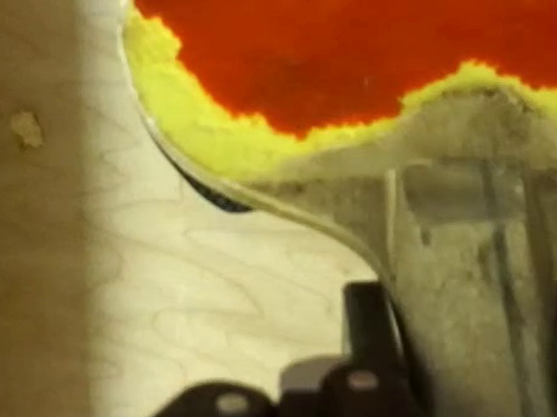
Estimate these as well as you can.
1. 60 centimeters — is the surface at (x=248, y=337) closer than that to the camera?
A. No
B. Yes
B
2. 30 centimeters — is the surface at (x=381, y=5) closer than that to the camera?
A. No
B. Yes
B
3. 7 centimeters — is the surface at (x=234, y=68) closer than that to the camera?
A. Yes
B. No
B
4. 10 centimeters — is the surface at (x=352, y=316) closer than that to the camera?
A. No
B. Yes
A
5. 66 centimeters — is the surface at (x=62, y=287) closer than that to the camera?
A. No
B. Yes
B
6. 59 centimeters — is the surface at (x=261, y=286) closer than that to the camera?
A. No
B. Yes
B
